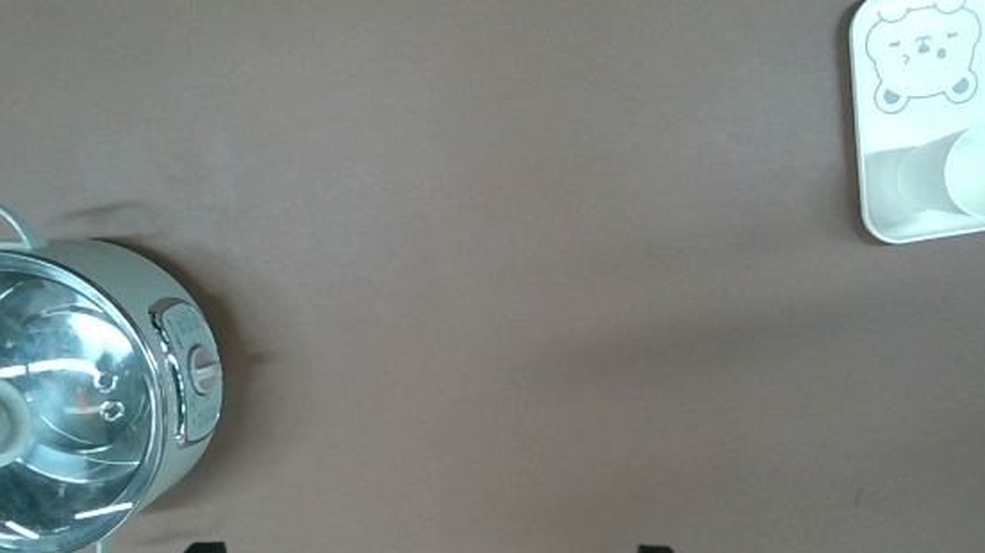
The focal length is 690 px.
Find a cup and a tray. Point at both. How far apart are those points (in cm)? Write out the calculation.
Cup: pixel (982, 170), depth ~ 59.8 cm
Tray: pixel (943, 54), depth ~ 61.4 cm
Difference across the image ~ 11.0 cm
Depth difference = 61.4 - 59.8 = 1.6 cm
Distance = sqrt(difference across the image**2 + depth difference**2) = sqrt(11.0**2 + 1.6**2) = 11.1 cm
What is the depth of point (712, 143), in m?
0.63
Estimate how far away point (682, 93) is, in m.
0.62
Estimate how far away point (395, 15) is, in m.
0.61
